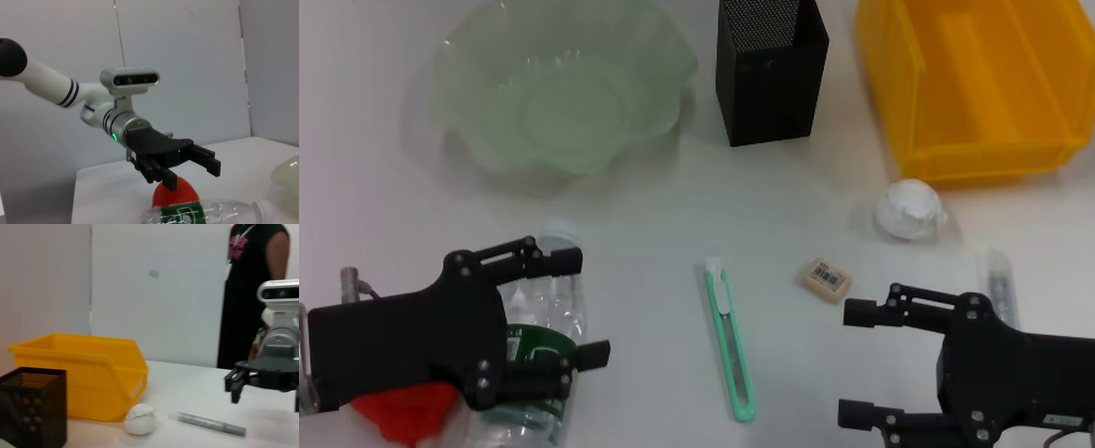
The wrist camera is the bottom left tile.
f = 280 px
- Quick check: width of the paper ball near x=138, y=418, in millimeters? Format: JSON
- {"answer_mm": 50}
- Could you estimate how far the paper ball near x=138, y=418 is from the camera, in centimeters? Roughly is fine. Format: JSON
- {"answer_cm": 44}
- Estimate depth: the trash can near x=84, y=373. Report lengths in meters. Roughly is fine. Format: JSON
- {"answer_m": 0.47}
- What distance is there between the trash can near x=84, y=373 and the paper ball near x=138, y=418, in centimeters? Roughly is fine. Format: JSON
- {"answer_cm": 12}
